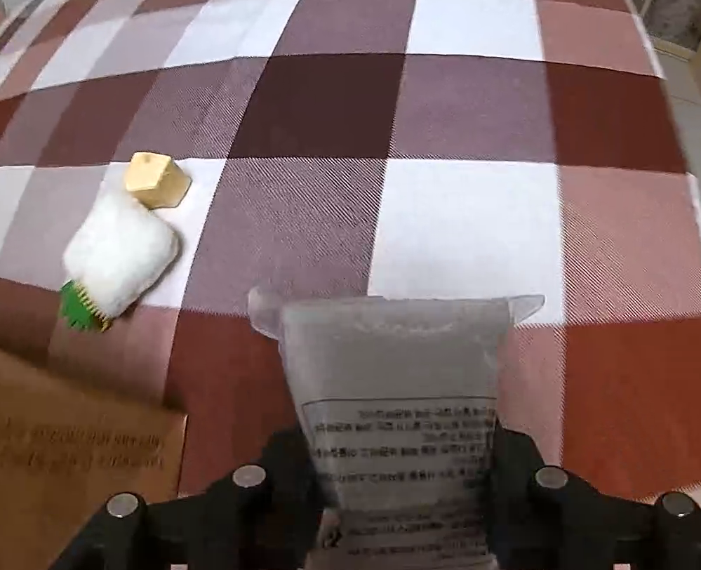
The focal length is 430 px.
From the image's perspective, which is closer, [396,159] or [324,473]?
[324,473]

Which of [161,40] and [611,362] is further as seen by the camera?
[161,40]

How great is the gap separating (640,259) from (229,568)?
23.2cm

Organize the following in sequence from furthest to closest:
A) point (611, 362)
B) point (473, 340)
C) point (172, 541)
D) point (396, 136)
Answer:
point (396, 136)
point (611, 362)
point (473, 340)
point (172, 541)

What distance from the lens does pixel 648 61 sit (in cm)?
23.5

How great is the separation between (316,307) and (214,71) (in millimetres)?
274

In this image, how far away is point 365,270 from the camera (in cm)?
21.9

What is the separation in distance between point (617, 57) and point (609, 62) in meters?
0.01

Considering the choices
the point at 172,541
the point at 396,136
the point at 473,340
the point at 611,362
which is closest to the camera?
the point at 172,541

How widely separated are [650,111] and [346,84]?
0.21m

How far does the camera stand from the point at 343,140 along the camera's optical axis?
253mm

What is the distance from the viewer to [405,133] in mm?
250

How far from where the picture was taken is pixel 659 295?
18.4 centimetres

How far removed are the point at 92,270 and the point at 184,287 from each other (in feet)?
0.18

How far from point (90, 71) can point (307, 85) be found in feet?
0.80

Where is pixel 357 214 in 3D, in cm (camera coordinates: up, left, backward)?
(3.8, -0.4, -23.2)

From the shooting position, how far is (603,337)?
186 mm

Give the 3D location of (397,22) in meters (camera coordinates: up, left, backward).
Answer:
(0.210, -0.033, -0.295)

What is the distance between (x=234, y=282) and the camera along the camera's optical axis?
22.5cm

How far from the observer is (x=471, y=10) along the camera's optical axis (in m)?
0.29

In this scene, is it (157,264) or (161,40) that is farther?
(161,40)

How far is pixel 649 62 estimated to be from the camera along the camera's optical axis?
23.4 cm

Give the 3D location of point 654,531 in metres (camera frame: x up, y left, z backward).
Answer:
(-0.050, -0.058, -0.058)
